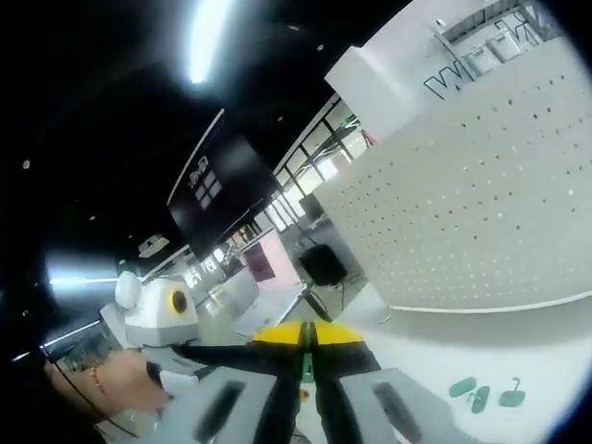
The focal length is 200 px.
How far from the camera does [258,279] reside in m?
0.907

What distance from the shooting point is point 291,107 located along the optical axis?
317.4 centimetres

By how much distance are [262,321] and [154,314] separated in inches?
23.34

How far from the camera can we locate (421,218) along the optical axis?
28.1 centimetres

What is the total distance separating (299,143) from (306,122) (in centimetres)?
86.2

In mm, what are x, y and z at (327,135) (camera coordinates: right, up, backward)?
(667, 1906, -4131)

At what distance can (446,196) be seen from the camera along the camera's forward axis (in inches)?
8.98

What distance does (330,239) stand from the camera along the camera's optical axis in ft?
8.872

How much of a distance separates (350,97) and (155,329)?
313.6 cm

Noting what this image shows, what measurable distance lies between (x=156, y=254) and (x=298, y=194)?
479.3 cm

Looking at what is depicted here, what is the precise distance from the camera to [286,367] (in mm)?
60

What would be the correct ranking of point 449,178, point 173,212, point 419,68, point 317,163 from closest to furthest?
point 449,178, point 173,212, point 419,68, point 317,163

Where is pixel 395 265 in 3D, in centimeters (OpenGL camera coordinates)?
(20.5, -9.0, -37.9)

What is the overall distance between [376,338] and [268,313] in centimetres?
41.1

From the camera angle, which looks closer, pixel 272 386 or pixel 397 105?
pixel 272 386

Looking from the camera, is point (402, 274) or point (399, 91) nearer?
point (402, 274)

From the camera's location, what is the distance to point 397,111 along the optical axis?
6.928ft

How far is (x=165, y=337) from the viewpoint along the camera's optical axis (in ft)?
0.426

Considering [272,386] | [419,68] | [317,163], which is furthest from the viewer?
[317,163]

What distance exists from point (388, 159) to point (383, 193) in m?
0.064

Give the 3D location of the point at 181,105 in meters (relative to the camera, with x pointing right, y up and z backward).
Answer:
(-1.370, 1.375, -1.827)

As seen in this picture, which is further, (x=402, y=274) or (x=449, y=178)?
(x=402, y=274)

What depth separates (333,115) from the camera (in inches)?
146.45
